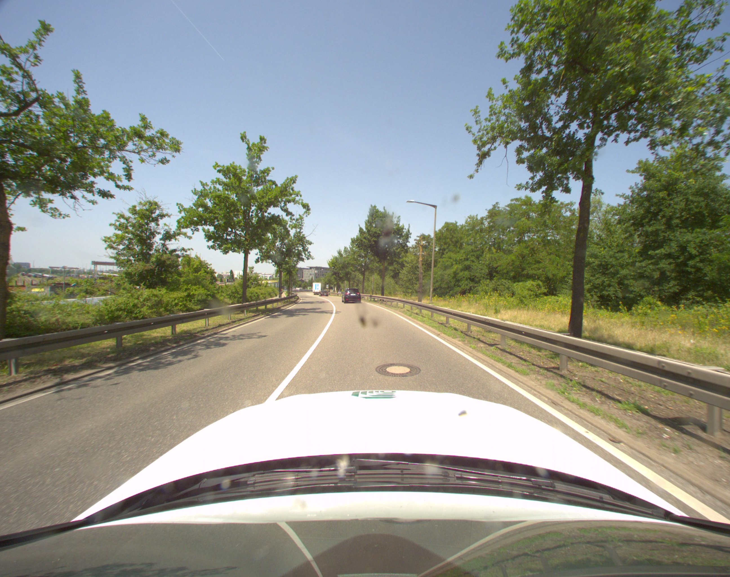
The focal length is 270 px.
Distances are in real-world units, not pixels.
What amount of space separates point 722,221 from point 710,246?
124 centimetres

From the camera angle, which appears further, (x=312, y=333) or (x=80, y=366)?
(x=312, y=333)

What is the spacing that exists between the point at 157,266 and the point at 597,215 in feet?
123

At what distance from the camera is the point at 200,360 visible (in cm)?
602

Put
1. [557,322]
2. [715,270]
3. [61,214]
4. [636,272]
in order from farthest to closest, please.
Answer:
1. [636,272]
2. [715,270]
3. [557,322]
4. [61,214]

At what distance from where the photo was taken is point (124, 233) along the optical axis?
1609 centimetres

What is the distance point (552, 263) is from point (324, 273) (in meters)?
57.5

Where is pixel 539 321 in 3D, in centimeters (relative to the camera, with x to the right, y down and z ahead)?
(688, 141, 1111)

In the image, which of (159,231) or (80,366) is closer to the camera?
(80,366)

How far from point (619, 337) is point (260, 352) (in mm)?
9835

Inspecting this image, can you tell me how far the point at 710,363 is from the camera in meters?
5.55

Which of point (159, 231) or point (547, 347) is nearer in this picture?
point (547, 347)

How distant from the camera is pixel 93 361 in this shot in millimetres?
5550

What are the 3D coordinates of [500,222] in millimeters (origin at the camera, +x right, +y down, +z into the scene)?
(13338, -6476, 27950)

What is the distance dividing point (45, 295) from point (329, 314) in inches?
461

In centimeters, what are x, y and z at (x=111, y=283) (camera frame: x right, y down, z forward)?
(-1354, -18, 1431)

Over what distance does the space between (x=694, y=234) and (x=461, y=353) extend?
1634cm

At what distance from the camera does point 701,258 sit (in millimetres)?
13776

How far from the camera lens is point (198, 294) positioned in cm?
1696

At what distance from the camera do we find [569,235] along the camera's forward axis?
83.5 ft

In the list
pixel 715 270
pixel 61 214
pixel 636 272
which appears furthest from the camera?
pixel 636 272

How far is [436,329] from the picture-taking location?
9.56 metres

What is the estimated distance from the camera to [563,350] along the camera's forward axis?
13.8 feet
